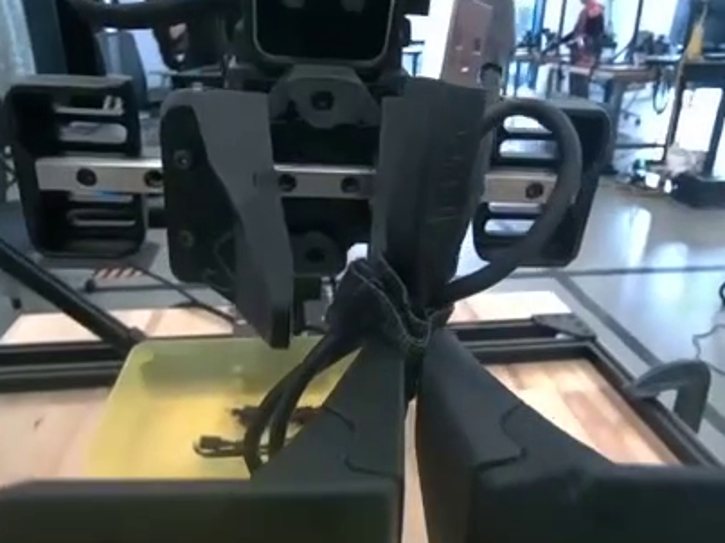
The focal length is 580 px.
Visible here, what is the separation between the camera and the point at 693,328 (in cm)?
253.8

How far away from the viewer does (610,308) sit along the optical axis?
8.860 ft

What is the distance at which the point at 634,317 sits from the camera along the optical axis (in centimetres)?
261.4

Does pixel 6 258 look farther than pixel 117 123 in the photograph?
Yes

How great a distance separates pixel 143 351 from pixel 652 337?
2.371m

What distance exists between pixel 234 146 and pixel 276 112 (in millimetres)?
33

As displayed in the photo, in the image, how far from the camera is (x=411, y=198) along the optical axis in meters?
0.111

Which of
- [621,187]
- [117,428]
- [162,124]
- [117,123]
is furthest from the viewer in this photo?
[621,187]

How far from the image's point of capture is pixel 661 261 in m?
3.180

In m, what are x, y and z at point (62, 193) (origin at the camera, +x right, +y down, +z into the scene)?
(-0.097, -0.025, 0.184)

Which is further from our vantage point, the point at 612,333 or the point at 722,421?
the point at 612,333

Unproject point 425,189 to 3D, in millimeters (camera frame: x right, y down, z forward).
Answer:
(12, -15, 109)

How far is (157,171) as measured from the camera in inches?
7.05

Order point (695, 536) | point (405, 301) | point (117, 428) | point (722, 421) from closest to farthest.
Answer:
point (695, 536), point (405, 301), point (117, 428), point (722, 421)

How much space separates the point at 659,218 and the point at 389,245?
13.741 feet

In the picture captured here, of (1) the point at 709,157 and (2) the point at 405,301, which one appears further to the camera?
(1) the point at 709,157

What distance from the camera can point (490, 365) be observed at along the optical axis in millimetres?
696

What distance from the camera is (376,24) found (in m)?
0.183

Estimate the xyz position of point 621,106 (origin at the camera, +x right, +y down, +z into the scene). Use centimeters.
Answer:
(214.3, -136.6, 484.4)

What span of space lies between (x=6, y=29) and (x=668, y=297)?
482.0 centimetres

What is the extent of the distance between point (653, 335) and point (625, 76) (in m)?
2.968

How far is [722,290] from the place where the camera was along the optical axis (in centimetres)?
280.1

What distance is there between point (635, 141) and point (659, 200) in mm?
801
